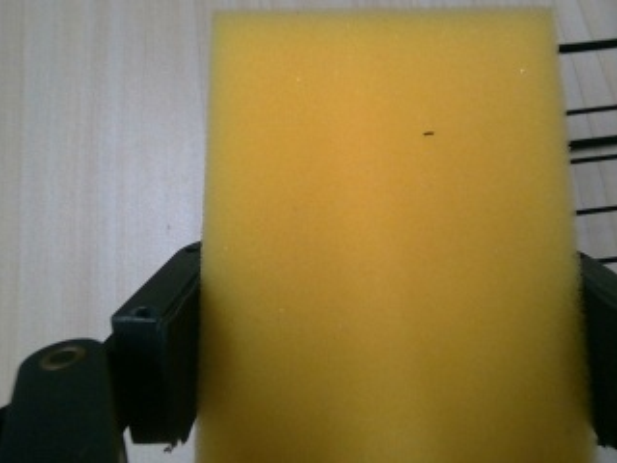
How much is the distance from the surface at (93, 134) to the sponge seen at (390, 240), in cm? Just the number. 17.2
What's the difference between how far the surface at (47, 49) is and how far the sponge seen at (390, 240) is from the camera, in cm? Just the number. 13.4
distance camera the surface at (496, 269)
I need it in cm. Just the number. 7.3
Is it the surface at (475, 188) or the surface at (93, 134) that's farther from the camera? surface at (93, 134)
